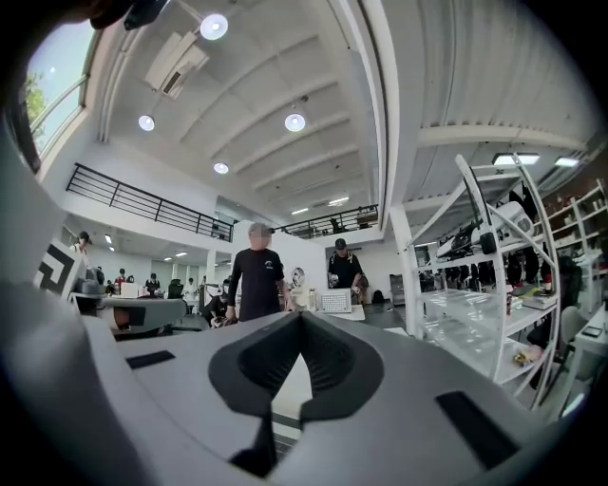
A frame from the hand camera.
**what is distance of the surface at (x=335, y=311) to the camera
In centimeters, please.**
From where the picture was taken, the surface at (x=335, y=311) is about 155.8 centimeters away.

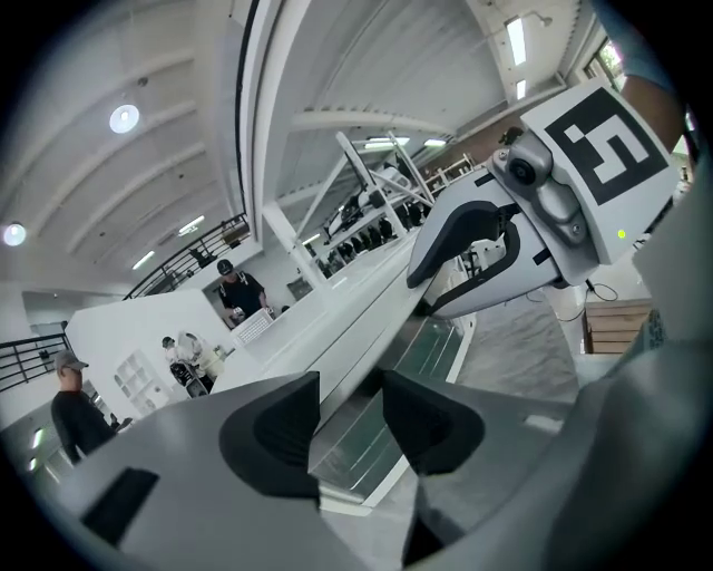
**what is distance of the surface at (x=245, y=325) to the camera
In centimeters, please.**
From where the picture was taken, the surface at (x=245, y=325) is about 139.9 centimeters away.

